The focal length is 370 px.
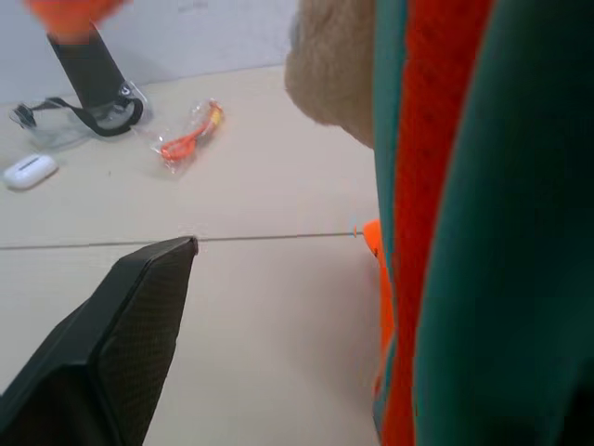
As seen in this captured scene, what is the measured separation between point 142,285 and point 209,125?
0.43 m

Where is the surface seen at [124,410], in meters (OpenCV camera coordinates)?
(-0.029, 0.032, 0.062)

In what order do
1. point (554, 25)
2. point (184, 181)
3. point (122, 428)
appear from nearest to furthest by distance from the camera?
point (554, 25) → point (122, 428) → point (184, 181)

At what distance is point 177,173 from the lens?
42.4 cm

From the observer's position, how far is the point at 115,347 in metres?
0.06

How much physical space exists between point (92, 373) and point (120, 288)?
0.02 meters

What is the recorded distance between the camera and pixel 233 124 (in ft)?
1.58

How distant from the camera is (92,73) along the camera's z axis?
51.4 cm

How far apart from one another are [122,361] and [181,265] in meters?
0.03

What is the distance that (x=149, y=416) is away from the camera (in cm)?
7.2

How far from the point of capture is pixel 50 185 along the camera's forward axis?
1.549ft

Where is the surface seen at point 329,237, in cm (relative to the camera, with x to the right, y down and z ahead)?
(2.9, 1.2, 28.7)

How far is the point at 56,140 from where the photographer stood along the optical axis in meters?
0.56

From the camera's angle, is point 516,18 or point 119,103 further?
point 119,103

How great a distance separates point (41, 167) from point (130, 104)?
14.7 centimetres

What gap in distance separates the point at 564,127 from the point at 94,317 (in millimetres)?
72

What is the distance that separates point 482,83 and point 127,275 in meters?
0.07

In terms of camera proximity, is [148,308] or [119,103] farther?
[119,103]

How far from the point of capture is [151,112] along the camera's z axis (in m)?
0.57

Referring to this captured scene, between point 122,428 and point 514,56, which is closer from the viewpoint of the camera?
point 514,56

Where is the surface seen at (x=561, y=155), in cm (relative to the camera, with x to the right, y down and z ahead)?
(2.9, -0.7, 3.9)

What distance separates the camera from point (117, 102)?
1.730 ft

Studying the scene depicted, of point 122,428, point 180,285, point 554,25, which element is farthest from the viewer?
point 180,285
